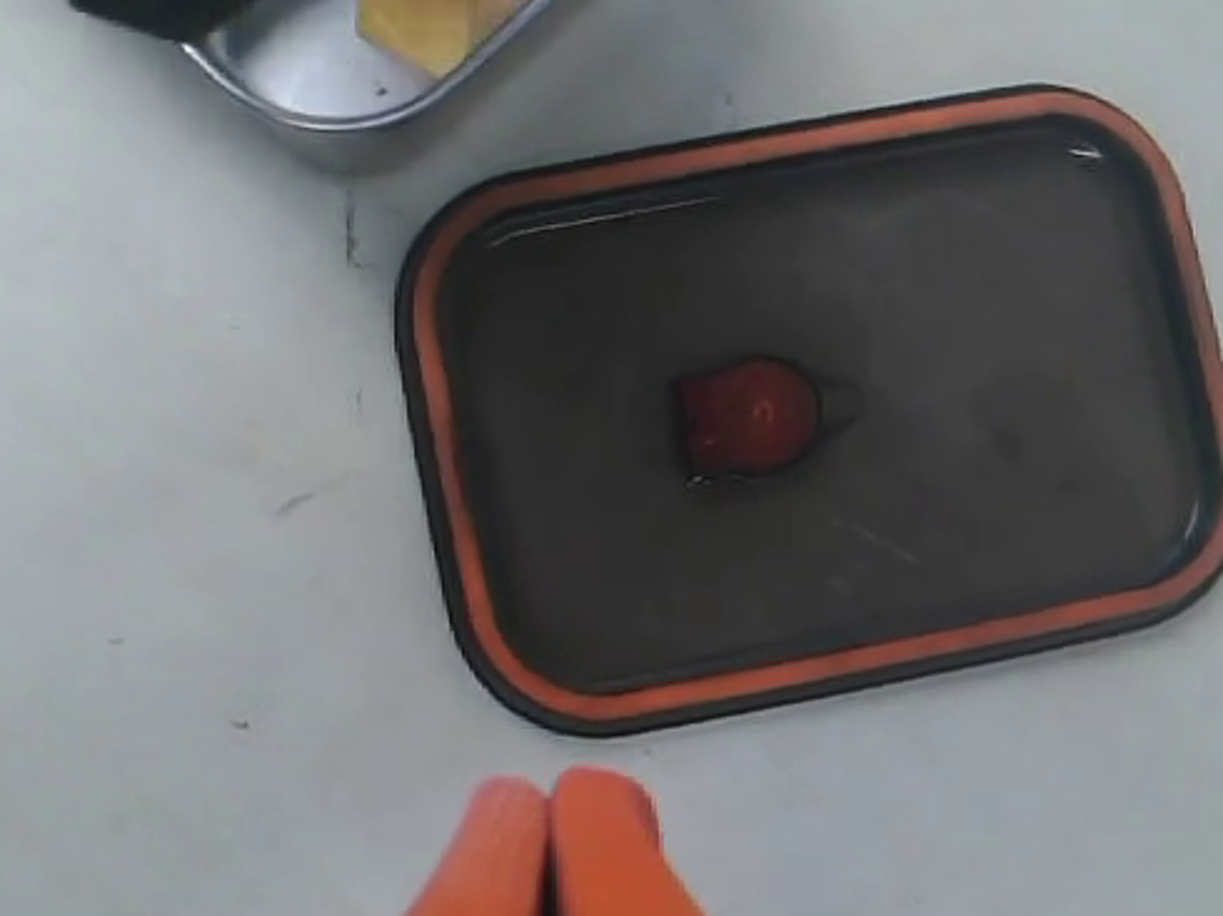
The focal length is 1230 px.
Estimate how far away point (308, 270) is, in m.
0.336
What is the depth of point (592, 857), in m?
0.097
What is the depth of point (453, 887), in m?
0.093
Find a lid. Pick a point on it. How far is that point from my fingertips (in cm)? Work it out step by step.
Where the fingertips would meet: at (555, 866), depth ≈ 12.0 cm
Lid: at (964, 293), depth ≈ 34.8 cm
Forward = object depth - fingertip depth = 34.8 - 12.0 = 22.8 cm
Right of the fingertips ≈ 11.4 cm
Down from the fingertips ≈ -10.1 cm
Total distance = √(forward² + right² + down²) = √(22.8² + 11.4² + (-10.1)²) = 27.4 cm
